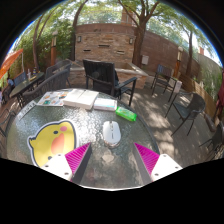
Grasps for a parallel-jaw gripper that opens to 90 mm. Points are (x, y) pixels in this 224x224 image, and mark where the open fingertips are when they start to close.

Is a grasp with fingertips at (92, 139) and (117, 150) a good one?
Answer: No

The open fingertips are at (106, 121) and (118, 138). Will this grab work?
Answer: No

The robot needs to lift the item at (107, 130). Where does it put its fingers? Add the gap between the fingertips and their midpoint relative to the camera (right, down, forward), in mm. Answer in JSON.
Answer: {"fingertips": [[99, 133], [122, 133]], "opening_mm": 80, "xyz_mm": [-3, 76, 296]}

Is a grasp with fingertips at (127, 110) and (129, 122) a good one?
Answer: Yes

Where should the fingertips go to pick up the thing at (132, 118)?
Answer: [[129, 122], [135, 112]]

